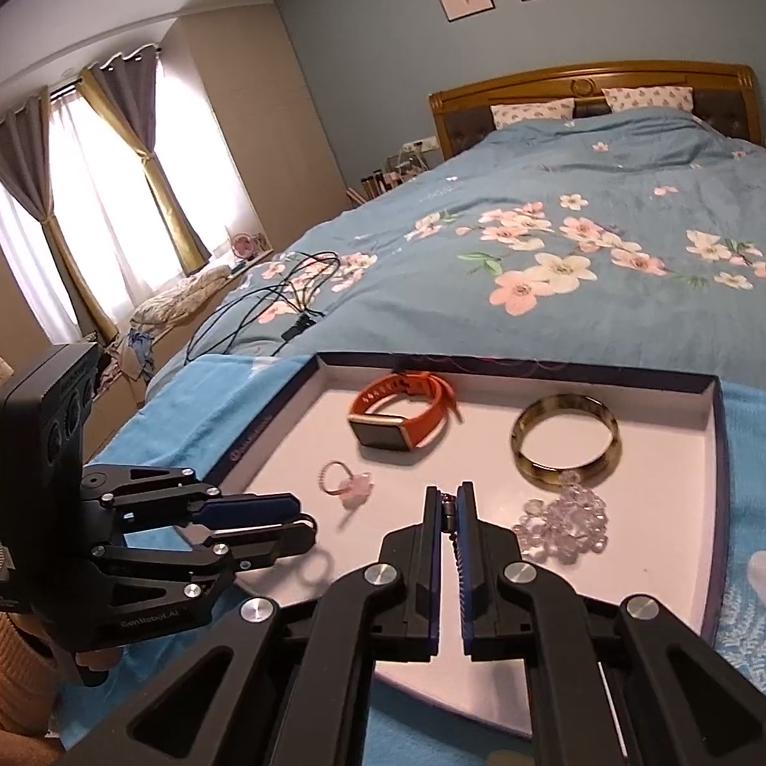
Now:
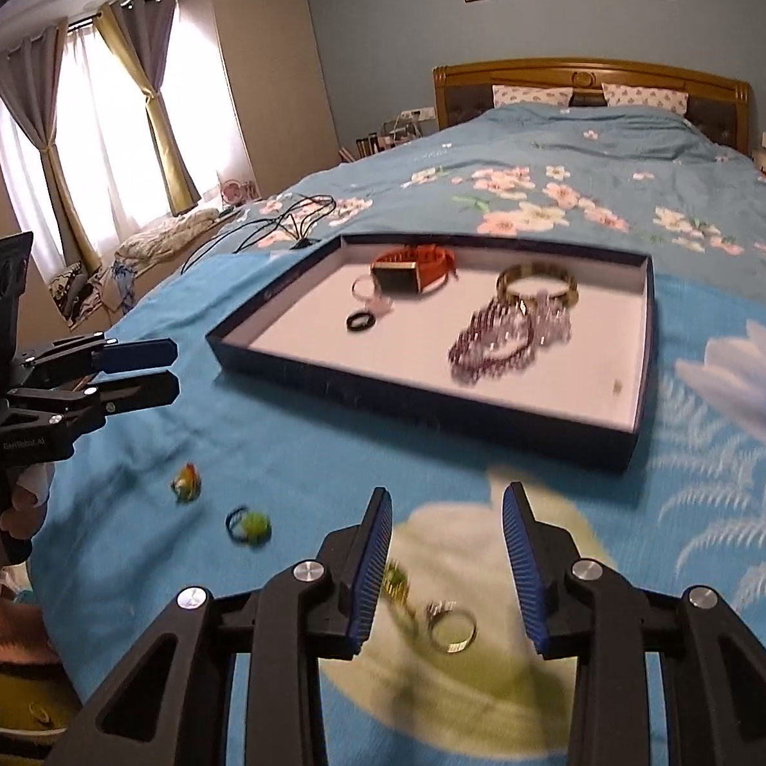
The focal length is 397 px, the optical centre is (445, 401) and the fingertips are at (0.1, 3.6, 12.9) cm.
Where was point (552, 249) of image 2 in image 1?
[584, 375]
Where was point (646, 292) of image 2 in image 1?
[713, 434]
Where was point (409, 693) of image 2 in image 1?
out of view
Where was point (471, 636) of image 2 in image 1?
out of view
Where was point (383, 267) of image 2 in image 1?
[361, 421]
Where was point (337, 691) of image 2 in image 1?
out of view
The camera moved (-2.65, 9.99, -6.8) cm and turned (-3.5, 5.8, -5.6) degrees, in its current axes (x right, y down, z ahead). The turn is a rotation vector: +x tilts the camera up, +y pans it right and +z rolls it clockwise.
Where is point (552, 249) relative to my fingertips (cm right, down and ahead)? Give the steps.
In image 1: (584, 375)
Lens distortion: too large to triangulate
Estimated depth ≈ 29.4 cm
Right of the camera ≈ 8.7 cm
Down from the camera ≈ -12.2 cm
Offset = (right, down, depth) − fingertips = (8.7, -12.2, 29.4) − (0.1, 3.6, 12.9) = (8.6, -15.8, 16.5) cm
Between the fingers? no
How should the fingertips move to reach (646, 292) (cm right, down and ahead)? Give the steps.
In image 1: (713, 434)
Lens distortion: too large to triangulate
Estimated depth ≈ 24.3 cm
Right of the camera ≈ 14.0 cm
Down from the camera ≈ -7.6 cm
Offset = (right, down, depth) − fingertips = (14.0, -7.6, 24.3) − (0.1, 3.6, 12.9) = (13.9, -11.2, 11.4) cm
Between the fingers? no
